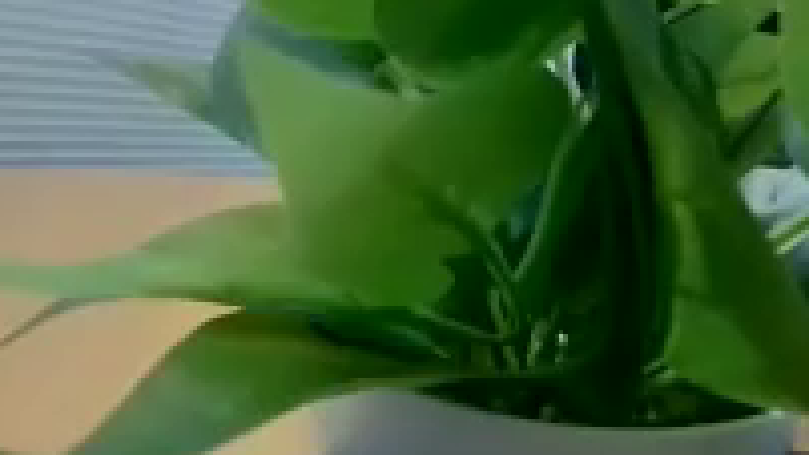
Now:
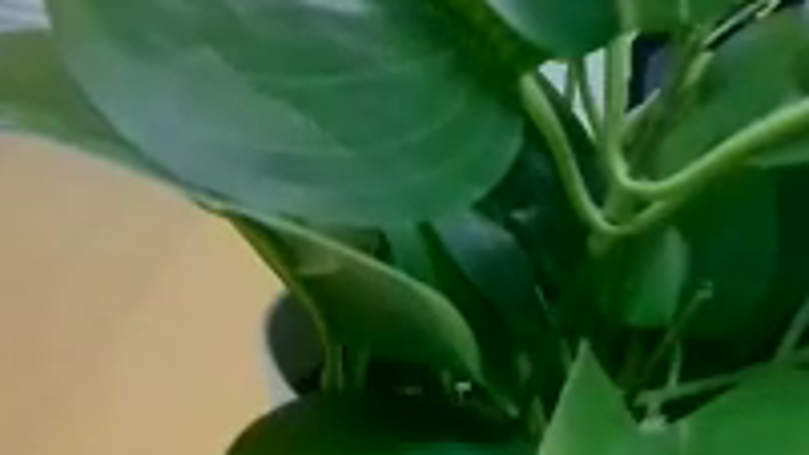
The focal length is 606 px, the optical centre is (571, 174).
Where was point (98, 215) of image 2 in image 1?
[77, 245]
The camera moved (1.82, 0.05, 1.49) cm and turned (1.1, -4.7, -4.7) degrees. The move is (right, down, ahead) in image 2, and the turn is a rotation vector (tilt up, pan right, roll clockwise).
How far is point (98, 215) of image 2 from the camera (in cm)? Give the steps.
In image 1: (77, 245)
Lens distortion: too large to triangulate
Depth by eye ≈ 39.2 cm
